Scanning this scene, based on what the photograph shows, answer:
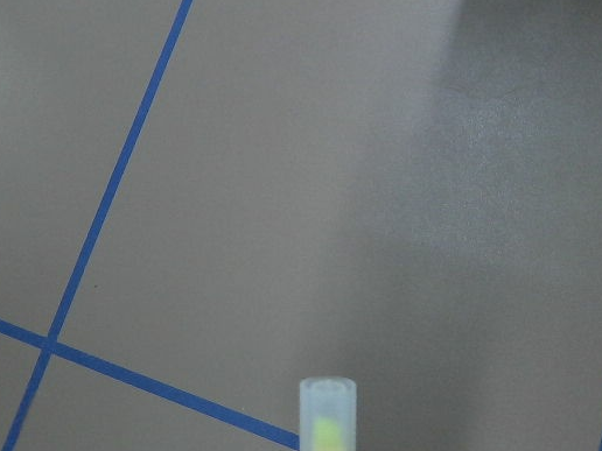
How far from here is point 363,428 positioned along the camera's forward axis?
0.367 m

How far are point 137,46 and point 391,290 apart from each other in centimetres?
31.4

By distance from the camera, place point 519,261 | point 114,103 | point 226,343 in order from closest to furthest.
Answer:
point 519,261 < point 226,343 < point 114,103

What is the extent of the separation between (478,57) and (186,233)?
0.868 ft

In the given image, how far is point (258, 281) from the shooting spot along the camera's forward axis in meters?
0.407

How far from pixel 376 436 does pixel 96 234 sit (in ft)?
0.894

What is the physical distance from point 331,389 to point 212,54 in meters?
0.376

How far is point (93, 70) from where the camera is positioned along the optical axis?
48.7cm

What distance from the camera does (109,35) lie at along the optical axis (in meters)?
0.493

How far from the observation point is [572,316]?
1.180ft

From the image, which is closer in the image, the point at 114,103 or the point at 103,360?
the point at 103,360

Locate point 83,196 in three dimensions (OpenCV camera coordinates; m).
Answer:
(-0.187, -0.025, 0.457)

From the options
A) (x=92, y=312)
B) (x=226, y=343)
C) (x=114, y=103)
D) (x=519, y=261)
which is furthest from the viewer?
(x=114, y=103)

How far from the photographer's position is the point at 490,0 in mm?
427

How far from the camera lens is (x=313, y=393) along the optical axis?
0.519 feet

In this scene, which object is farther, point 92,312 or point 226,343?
point 92,312

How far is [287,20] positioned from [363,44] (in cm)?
7.1

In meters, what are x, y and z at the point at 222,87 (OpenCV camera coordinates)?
(-0.067, -0.117, 0.456)

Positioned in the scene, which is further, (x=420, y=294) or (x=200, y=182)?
(x=200, y=182)

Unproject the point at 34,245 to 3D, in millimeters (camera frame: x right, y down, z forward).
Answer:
(-229, 17, 454)

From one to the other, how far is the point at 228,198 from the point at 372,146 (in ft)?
0.396

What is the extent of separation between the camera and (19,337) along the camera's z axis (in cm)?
43.5

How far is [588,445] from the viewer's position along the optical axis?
339mm
